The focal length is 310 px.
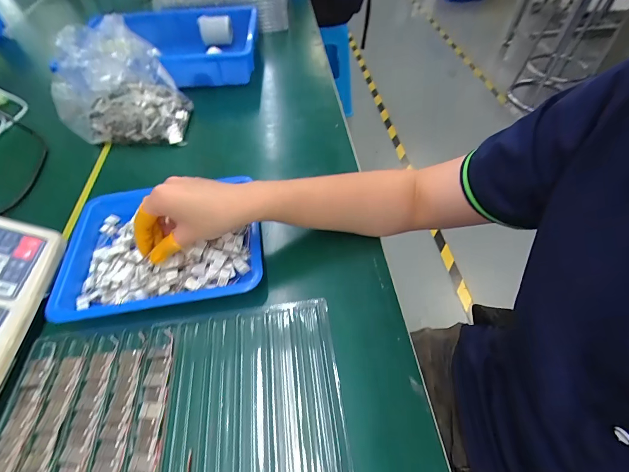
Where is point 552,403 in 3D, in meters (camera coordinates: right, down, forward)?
(0.196, 0.138, 0.261)

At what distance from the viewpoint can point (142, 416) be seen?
266mm

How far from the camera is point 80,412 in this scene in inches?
10.61

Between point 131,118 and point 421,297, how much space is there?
1.00 m

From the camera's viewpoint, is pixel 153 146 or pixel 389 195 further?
pixel 153 146

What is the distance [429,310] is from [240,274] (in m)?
0.93

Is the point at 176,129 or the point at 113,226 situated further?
the point at 176,129

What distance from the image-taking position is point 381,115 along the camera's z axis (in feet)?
6.17

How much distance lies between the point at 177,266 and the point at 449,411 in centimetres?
38.8

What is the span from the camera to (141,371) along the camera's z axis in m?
0.29

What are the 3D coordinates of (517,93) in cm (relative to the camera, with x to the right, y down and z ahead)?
(118.2, -83.0, 184.5)

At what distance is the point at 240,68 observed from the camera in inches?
23.64

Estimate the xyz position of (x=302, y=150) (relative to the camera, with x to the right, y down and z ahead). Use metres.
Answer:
(-0.020, -0.146, 0.541)

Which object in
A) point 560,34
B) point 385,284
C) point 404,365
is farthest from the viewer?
point 560,34

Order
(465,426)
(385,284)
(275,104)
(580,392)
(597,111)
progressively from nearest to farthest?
(597,111) < (580,392) < (385,284) < (465,426) < (275,104)

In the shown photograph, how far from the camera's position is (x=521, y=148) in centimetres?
25.8

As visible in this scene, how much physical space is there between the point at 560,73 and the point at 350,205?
2132 mm

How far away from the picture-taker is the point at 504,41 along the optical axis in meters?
2.20

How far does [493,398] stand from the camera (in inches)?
14.22

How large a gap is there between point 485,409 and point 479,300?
34.97 inches

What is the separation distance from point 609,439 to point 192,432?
11.89 inches

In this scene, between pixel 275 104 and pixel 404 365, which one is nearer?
pixel 404 365

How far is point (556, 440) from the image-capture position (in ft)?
0.84
